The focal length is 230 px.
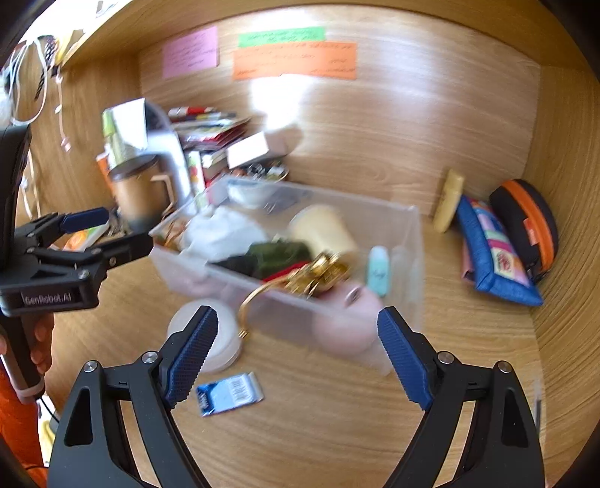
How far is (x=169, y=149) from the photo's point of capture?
0.974 feet

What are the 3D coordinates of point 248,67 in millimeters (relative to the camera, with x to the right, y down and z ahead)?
(-81, -306, 297)

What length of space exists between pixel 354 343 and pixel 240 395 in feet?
0.33

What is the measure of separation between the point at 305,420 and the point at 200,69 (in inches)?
21.02

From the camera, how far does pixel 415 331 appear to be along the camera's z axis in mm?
123

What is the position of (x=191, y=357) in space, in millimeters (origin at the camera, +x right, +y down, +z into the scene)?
(-41, 42, 77)

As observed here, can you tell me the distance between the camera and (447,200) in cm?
29.3

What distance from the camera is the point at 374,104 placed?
288mm

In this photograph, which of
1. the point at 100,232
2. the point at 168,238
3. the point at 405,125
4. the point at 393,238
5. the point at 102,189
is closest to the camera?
the point at 168,238

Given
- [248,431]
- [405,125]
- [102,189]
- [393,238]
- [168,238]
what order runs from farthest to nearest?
1. [102,189]
2. [405,125]
3. [393,238]
4. [168,238]
5. [248,431]

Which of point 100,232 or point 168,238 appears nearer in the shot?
point 168,238

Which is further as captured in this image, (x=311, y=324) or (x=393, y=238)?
(x=393, y=238)

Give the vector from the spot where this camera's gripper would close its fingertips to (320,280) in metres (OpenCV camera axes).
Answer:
(0.016, -0.014, 0.034)

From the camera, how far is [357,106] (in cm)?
29.9

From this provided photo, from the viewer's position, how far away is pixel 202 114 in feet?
1.09

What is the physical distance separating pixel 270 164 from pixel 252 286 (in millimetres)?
258

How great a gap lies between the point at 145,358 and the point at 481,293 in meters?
0.34

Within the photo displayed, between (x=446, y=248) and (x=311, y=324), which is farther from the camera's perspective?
(x=446, y=248)

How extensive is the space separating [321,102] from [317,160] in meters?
0.10

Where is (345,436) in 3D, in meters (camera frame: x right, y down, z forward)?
(0.038, 0.144, 0.133)

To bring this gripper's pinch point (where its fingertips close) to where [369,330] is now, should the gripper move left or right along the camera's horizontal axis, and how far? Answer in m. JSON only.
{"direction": "right", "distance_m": 0.046}

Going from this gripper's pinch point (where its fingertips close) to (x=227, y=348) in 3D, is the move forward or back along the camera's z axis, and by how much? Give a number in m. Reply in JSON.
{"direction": "forward", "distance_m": 0.038}

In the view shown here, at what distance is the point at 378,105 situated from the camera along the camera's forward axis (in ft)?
0.94

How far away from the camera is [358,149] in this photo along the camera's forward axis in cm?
34.3

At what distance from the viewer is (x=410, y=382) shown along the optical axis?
0.07 meters

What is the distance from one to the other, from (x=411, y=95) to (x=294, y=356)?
0.37m

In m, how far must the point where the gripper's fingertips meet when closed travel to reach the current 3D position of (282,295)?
0.02
